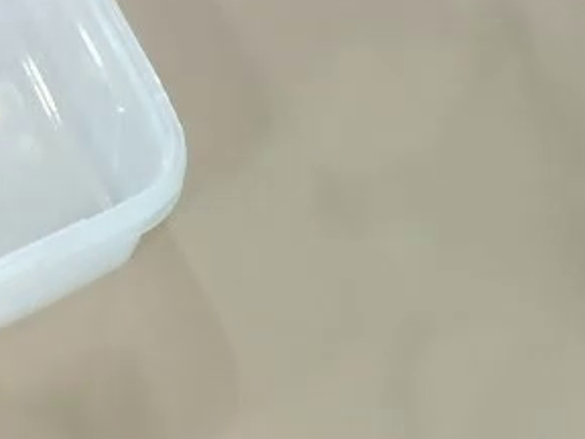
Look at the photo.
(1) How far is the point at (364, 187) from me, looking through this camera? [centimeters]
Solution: 49.9
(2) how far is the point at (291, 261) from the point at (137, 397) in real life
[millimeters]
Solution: 129
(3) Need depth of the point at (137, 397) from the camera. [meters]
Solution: 0.399
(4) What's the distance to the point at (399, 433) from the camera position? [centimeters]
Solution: 42.9
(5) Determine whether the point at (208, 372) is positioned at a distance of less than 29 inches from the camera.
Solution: yep
